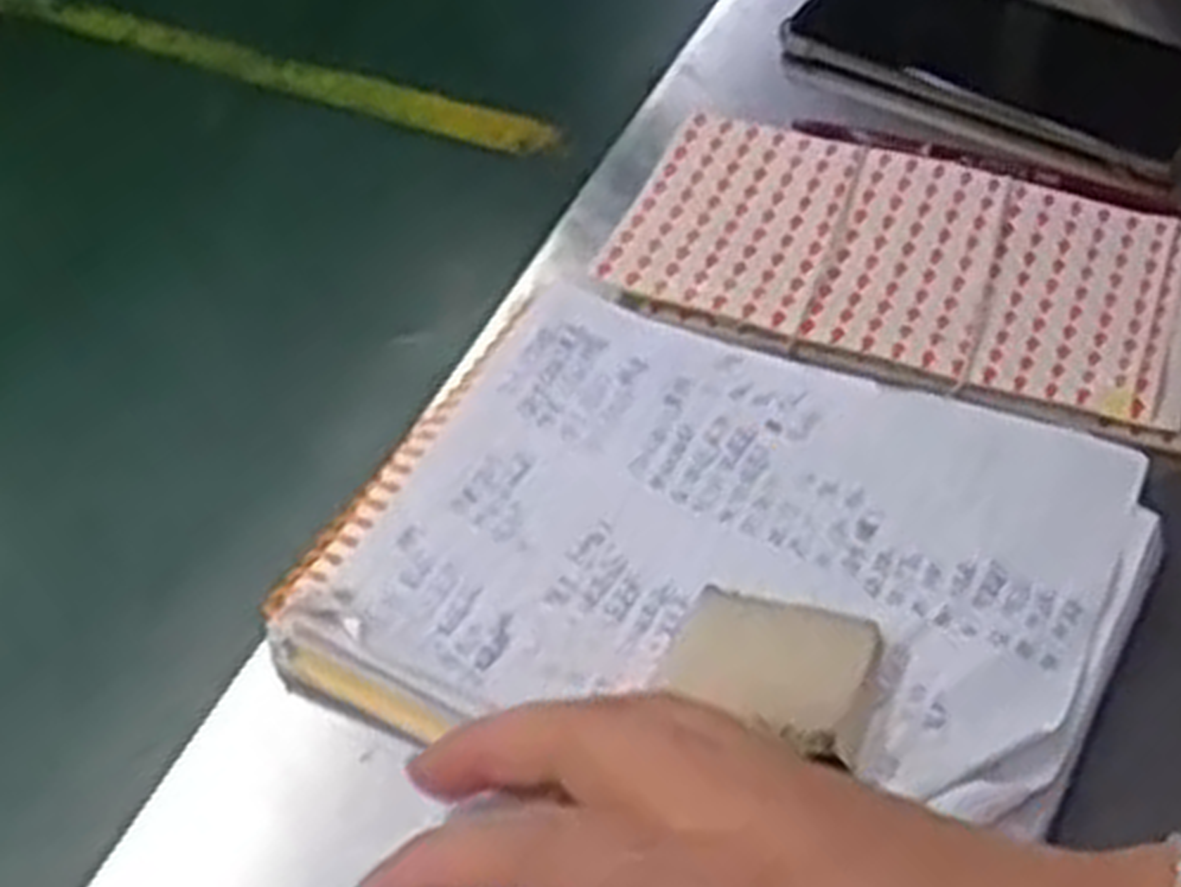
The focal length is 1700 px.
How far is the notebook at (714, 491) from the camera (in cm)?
48.7
